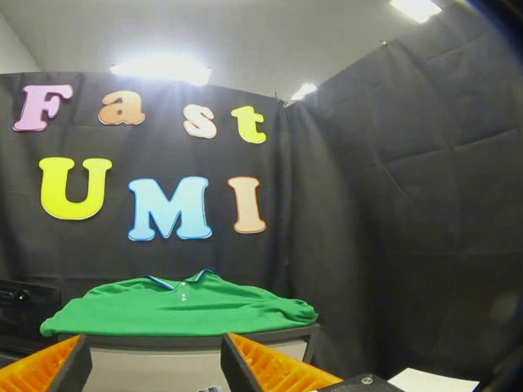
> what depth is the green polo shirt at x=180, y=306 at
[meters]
0.430
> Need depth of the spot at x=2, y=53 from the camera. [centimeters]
118.8
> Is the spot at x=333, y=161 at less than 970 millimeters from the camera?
nope
